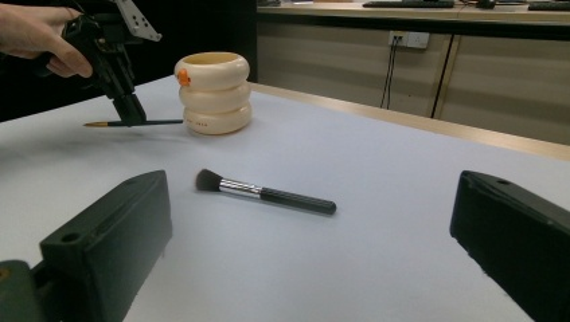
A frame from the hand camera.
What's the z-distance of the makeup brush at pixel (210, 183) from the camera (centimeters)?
30 cm.
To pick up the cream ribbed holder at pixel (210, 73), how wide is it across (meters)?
About 0.10 m across.
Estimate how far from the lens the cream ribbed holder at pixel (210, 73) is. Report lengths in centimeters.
Depth: 37 cm.
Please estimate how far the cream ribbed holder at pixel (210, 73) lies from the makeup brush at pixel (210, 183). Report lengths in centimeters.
Somewhere around 15 cm.
